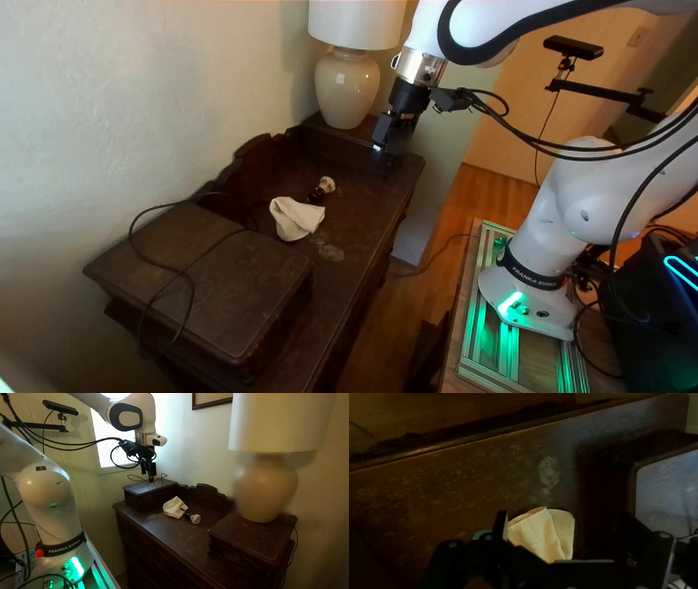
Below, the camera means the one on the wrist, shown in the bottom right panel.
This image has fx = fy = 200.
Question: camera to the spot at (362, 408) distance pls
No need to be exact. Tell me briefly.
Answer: Maybe 943 mm.

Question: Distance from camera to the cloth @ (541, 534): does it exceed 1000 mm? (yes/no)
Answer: No

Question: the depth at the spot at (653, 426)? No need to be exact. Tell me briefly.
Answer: Around 481 mm.

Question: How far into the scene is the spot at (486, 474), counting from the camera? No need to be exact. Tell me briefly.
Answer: Roughly 420 mm.

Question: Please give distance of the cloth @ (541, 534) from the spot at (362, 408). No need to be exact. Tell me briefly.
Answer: 1053 mm or so.

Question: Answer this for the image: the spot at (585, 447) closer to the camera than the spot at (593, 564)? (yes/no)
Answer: No

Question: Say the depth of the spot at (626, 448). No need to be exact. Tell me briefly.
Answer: It's roughly 457 mm from the lens.

